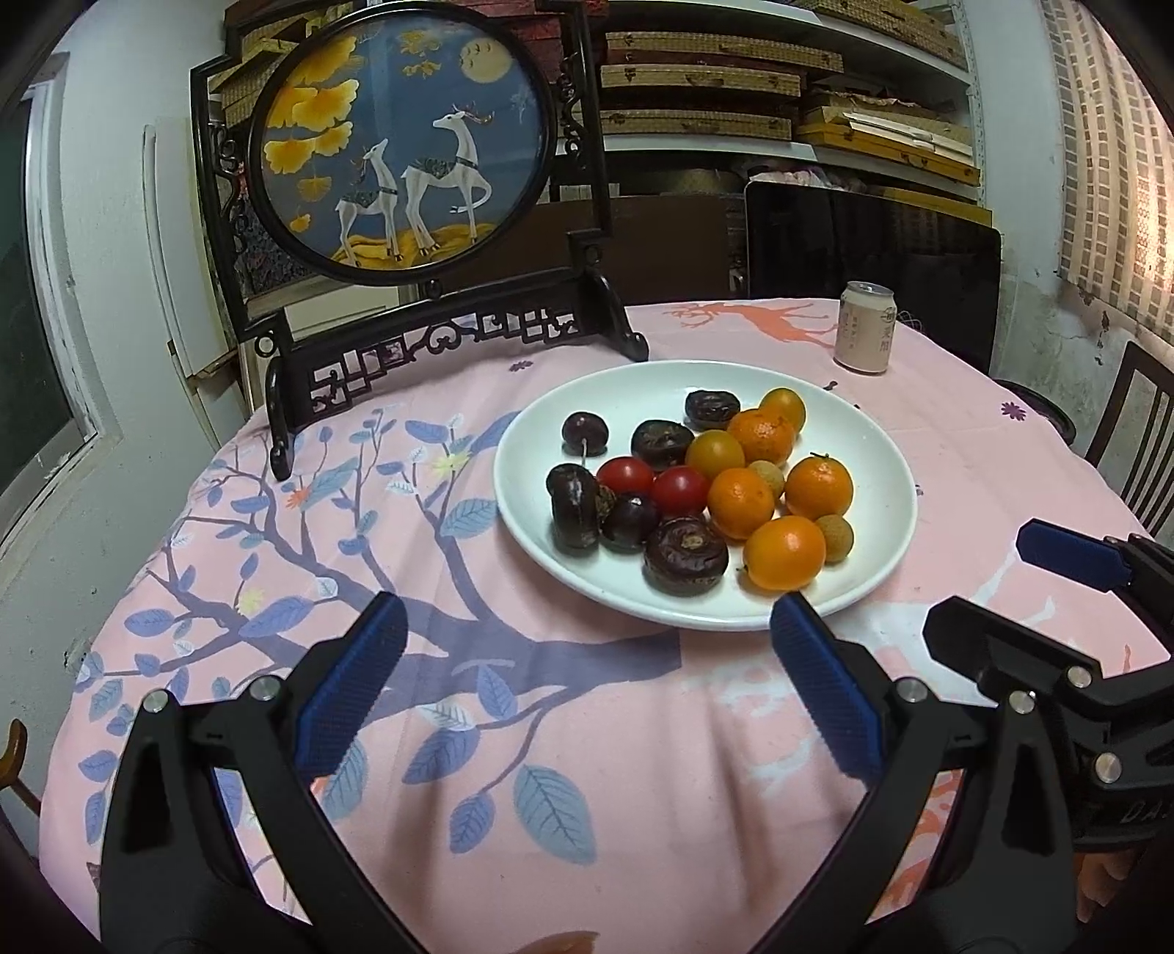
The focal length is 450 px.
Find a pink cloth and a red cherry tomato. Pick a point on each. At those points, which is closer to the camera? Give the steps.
Pink cloth: pixel (556, 763), depth ≈ 15.0 cm
Red cherry tomato: pixel (682, 488), depth ≈ 23.4 cm
Comparison: 15.0 < 23.4
Closer: pink cloth
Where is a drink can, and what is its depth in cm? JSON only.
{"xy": [866, 306], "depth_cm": 37.1}
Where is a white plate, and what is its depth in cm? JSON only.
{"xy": [625, 395], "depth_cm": 35.0}
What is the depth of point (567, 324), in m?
0.496
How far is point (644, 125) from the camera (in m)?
0.898
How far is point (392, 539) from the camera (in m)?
0.262
